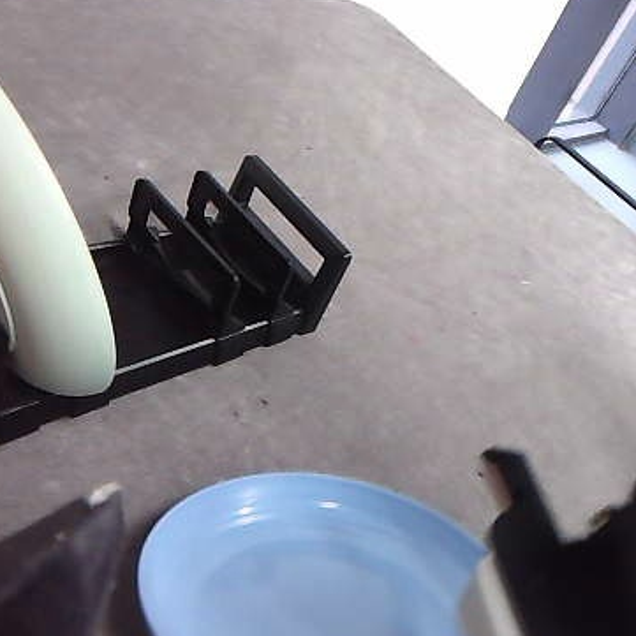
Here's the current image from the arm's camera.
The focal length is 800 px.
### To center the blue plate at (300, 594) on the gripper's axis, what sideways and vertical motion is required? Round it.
7 cm to the left and 23 cm down

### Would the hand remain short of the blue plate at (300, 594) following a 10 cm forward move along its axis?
yes

